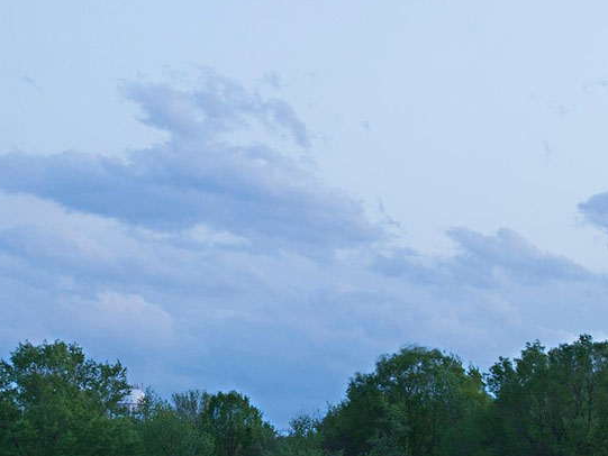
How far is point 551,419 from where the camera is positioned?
75.9 m

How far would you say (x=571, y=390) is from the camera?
3015 inches

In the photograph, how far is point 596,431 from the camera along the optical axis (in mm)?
75032

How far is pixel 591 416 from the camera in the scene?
75.3 m

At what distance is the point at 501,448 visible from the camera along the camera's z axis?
3080 inches

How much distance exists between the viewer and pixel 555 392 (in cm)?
7638

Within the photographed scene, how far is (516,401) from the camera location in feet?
256
